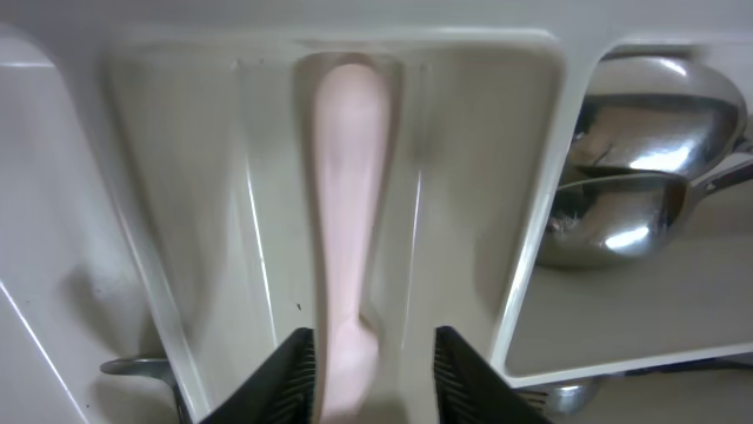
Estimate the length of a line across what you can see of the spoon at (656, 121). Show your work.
True size ≈ 3.7 cm
Opposite edges: (655, 170), (659, 57)
Apparent size = sqrt((659 - 655)^2 + (170 - 57)^2) = 113 px
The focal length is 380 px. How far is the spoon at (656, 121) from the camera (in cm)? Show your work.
Distance = focal length * true size / apparent size = 380 * 3.7 / 113 = 12.4 cm
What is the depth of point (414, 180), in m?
0.123
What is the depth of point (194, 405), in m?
0.160
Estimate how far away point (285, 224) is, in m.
0.128
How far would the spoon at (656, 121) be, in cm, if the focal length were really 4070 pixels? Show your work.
Distance = focal length * true size / apparent size = 4070 * 3.7 / 113 = 133.3 cm
